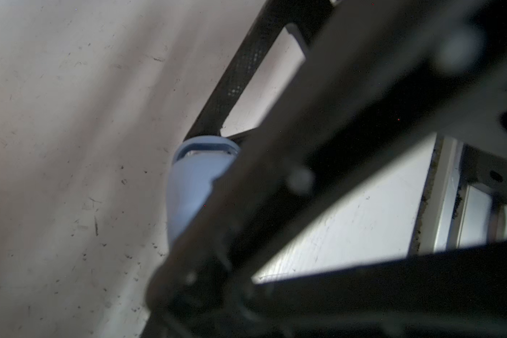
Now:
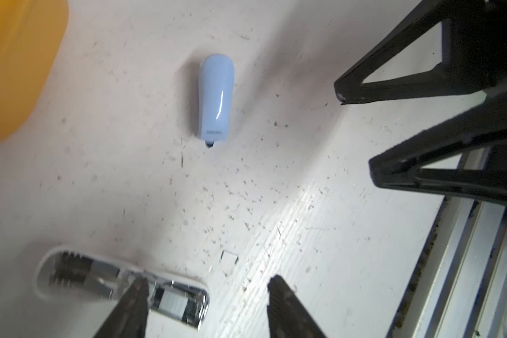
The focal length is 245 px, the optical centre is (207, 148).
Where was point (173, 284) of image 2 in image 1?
out of view
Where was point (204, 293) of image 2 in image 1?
out of view
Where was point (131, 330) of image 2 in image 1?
on the gripper
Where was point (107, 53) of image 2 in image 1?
out of view
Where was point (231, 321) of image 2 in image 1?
out of view
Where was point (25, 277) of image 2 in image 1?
out of view
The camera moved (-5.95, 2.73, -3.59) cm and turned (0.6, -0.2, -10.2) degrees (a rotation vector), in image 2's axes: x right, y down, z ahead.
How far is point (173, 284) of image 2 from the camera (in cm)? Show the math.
In image 1: out of view, so can't triangulate
Estimated depth: about 16.9 cm
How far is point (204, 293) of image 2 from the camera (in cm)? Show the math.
In image 1: out of view, so can't triangulate
Estimated depth: about 17.3 cm
